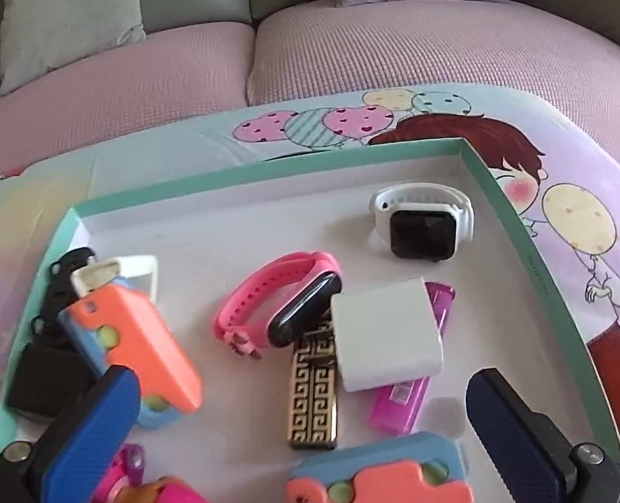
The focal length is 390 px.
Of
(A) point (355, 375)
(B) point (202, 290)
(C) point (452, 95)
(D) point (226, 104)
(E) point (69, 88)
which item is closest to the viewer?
(A) point (355, 375)

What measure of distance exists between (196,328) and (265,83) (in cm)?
39.3

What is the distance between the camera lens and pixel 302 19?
64.5 cm

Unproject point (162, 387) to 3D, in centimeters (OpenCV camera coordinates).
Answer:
(-6.5, 6.0, 15.7)

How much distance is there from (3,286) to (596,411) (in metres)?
0.404

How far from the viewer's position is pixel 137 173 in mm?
323

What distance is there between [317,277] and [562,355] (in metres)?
0.128

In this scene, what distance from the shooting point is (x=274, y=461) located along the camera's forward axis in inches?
6.15

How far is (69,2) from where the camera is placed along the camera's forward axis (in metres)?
0.625

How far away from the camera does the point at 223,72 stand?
52.6 centimetres

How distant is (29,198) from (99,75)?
0.366 m

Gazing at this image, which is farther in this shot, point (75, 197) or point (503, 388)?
point (75, 197)

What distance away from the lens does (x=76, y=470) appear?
0.213 ft

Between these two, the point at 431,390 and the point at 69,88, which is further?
the point at 69,88

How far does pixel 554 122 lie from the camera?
0.315m

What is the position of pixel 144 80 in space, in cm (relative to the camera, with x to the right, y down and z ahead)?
(-24.9, -26.1, 51.8)

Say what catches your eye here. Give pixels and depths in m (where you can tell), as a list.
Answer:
- white smartwatch (422,215): 0.203 m
- white box (384,341): 0.152 m
- pink fitness band (278,290)
- gold-and-black patterned case (316,396): 0.160 m

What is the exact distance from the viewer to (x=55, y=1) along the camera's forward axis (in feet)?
2.025
